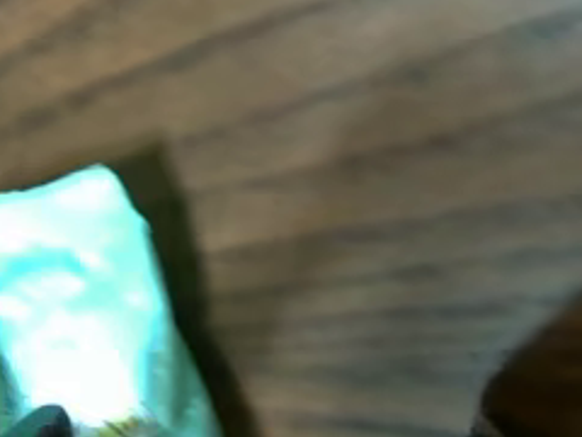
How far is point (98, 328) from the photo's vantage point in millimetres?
118

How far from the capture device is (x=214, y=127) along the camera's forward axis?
4.02 inches

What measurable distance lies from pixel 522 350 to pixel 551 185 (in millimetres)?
22

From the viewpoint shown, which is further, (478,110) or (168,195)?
(168,195)

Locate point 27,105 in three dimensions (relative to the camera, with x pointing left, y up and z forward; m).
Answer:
(0.041, 0.017, 0.119)

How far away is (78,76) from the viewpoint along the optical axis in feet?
0.362

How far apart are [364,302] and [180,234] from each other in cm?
2.9

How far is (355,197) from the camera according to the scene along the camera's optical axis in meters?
0.095

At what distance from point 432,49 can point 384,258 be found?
0.090 feet

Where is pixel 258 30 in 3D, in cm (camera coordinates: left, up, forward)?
(0.4, 2.2, 9.2)

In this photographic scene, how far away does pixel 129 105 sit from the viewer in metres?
0.108

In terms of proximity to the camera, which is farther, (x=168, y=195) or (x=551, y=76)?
(x=168, y=195)

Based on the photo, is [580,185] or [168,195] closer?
[580,185]

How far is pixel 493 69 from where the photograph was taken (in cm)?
8.0

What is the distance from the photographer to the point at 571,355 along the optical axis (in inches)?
3.55

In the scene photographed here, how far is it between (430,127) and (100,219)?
2.06 inches

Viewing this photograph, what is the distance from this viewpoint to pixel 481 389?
99mm

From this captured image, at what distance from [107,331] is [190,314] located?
0.012 metres

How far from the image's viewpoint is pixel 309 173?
0.098m

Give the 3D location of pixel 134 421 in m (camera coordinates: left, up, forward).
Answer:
(0.023, -0.030, 0.118)
